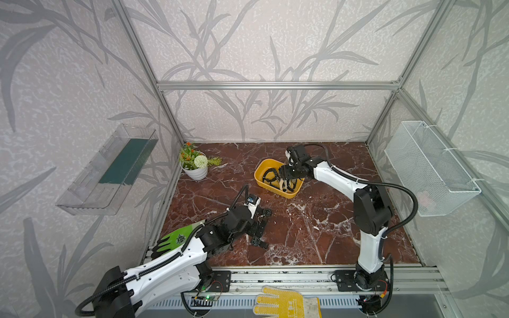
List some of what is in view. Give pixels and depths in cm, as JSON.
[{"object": "potted artificial plant", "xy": [194, 163], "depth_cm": 94.1}]
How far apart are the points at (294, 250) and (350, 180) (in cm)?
43.7
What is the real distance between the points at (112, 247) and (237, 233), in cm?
50.5
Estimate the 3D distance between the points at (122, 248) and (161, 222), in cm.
17.9
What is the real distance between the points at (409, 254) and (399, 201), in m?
0.27
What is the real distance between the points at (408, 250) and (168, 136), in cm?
131.4
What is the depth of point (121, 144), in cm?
76.3
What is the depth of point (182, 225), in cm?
89.8
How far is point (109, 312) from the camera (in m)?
0.40
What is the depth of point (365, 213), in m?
0.51
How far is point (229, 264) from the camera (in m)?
0.80
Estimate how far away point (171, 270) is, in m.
0.47
